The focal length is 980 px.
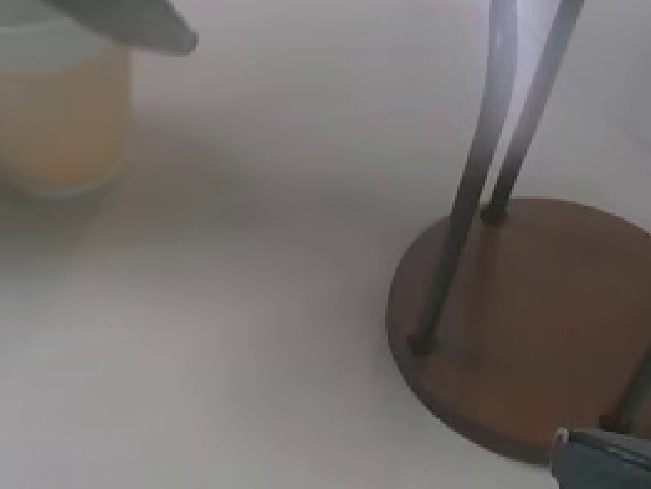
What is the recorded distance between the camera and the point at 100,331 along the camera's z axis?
1.096ft

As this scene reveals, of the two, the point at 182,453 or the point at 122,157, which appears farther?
the point at 122,157

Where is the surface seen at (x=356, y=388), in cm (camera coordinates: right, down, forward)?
(1.0, 4.8, 32.9)

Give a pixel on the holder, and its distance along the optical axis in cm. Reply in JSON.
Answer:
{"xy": [565, 314], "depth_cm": 34.9}

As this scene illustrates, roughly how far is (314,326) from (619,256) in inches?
4.30

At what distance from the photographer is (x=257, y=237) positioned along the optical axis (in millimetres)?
367

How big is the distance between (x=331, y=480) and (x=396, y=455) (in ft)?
0.07

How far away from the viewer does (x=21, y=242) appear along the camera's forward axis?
35.7cm

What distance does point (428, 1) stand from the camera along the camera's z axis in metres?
0.46

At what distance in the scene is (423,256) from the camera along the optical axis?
361 mm

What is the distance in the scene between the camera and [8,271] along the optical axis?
0.35m

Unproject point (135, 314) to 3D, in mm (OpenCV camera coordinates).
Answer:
(-66, 24, 340)

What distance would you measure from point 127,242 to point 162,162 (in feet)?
0.14

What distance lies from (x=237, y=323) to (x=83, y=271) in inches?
2.39

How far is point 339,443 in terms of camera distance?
315mm

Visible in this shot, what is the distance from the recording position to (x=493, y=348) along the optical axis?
336mm
